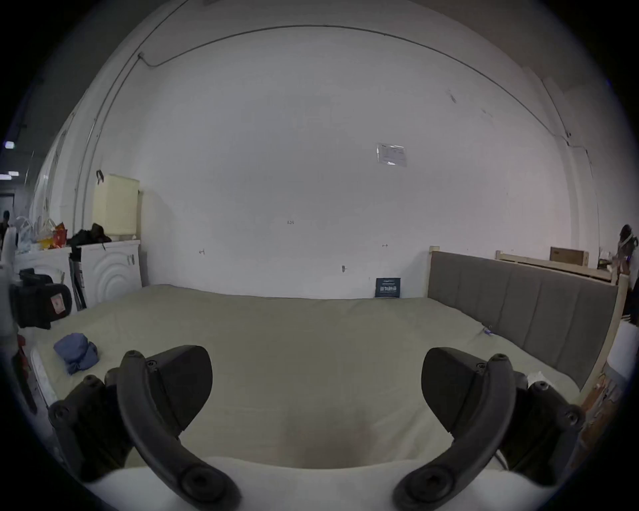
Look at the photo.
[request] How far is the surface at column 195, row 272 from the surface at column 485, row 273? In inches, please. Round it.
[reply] 67 inches
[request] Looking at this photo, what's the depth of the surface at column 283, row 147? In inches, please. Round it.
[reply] 43 inches
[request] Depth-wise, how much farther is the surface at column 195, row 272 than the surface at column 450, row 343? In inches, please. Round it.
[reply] 25 inches
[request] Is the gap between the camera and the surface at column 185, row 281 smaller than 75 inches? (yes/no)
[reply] yes
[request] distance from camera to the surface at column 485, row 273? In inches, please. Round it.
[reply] 24 inches
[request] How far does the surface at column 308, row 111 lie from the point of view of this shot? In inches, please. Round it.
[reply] 42 inches
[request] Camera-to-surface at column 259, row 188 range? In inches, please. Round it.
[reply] 44 inches
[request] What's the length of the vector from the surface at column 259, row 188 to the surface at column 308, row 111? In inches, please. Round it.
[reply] 26 inches
